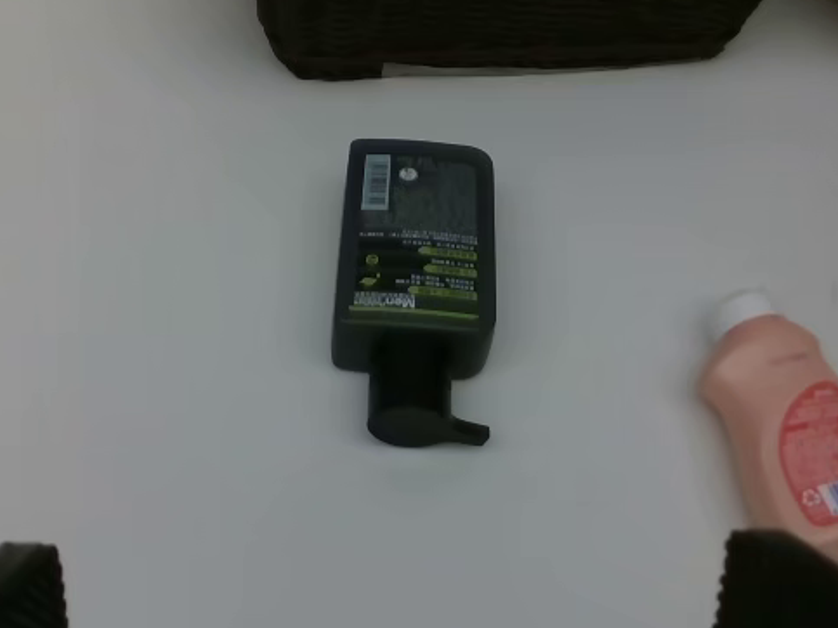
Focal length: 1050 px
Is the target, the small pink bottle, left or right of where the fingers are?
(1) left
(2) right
2
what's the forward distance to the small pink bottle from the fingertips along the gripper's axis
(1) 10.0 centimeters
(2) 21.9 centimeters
2
